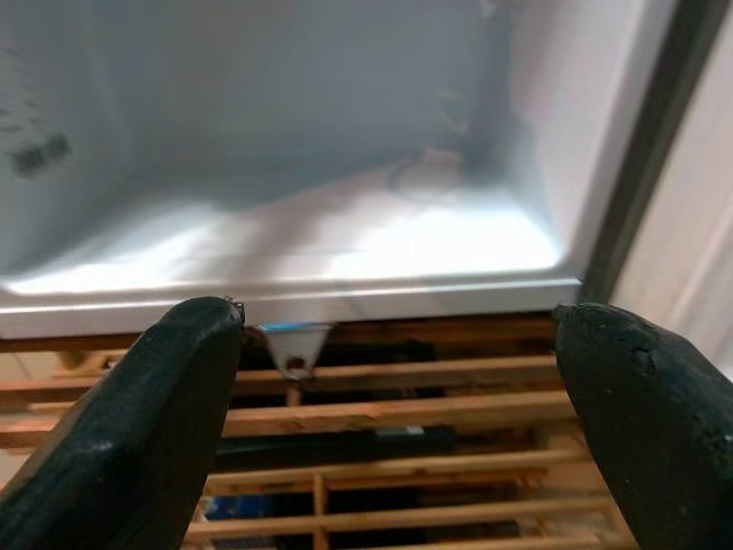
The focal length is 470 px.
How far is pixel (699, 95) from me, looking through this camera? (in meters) 0.191
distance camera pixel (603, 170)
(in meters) 0.254
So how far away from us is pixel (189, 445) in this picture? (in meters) 0.071
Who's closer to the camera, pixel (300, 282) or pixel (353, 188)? pixel (300, 282)
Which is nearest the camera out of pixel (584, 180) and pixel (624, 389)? pixel (624, 389)
